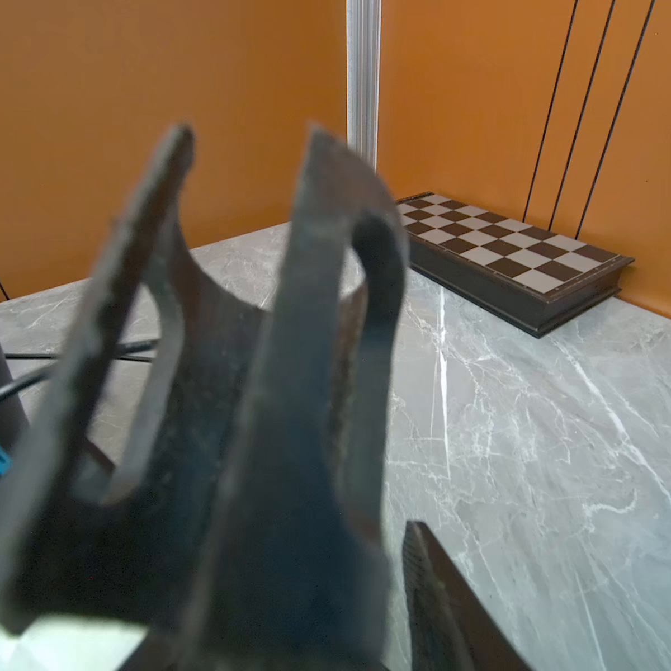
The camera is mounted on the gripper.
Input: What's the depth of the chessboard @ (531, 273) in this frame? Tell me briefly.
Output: Depth: 15.7 inches.
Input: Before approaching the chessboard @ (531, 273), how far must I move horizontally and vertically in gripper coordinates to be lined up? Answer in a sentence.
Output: It's 8.5 inches right and 1.7 inches down in the gripper's frame.
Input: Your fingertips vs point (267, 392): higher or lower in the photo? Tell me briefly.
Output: The fingertips are lower in the photo.
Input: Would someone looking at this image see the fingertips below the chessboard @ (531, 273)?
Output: Yes.
